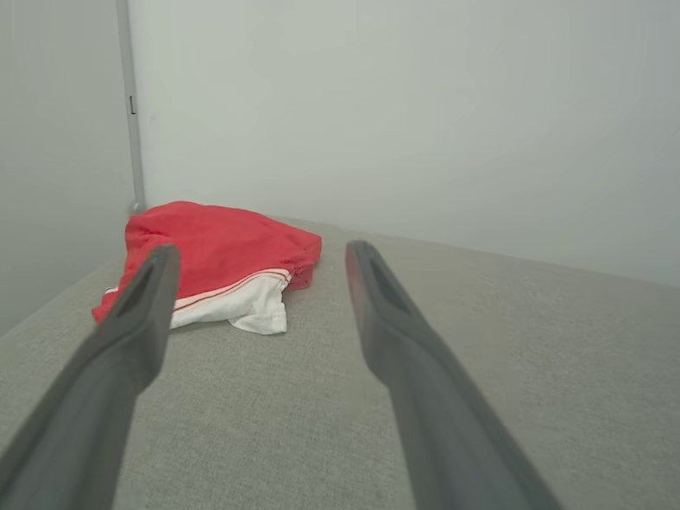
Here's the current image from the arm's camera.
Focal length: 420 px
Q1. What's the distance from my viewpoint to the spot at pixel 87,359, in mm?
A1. 68 mm

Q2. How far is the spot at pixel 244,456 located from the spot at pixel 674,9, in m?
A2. 0.751 m

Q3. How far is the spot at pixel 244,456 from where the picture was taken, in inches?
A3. 10.2 in

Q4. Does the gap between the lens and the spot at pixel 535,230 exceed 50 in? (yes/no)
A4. no

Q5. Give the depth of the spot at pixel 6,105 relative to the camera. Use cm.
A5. 51.0 cm

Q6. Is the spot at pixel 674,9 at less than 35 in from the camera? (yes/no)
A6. yes

